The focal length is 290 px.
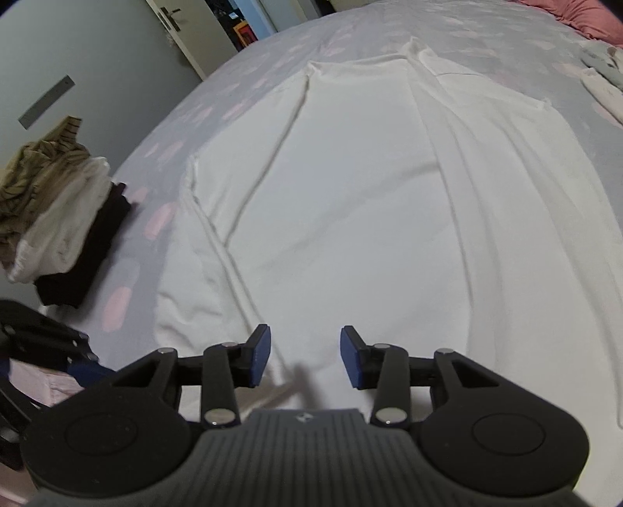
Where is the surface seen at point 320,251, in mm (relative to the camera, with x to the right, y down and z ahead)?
(11, -9, 241)

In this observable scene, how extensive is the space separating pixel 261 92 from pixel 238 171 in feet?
1.07

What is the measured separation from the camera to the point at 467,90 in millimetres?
303

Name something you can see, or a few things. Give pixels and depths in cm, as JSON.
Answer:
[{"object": "bed", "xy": [241, 97], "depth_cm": 62.2}]

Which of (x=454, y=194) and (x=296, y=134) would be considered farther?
(x=296, y=134)

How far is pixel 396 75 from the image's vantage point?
1.288 ft

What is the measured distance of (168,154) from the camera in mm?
596

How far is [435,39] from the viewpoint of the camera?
452 millimetres

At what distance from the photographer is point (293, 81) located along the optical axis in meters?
0.51

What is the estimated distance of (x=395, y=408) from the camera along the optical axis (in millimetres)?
60

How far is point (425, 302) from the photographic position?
18.3 cm

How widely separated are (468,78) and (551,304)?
1.170 feet

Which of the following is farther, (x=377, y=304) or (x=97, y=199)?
(x=97, y=199)

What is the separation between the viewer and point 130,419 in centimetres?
4.9

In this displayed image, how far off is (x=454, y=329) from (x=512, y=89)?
355 millimetres

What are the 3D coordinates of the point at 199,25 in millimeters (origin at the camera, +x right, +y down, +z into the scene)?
(-970, -2130, 1848)

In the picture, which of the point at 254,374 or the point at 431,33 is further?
the point at 431,33

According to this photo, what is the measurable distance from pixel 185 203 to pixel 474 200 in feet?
1.18
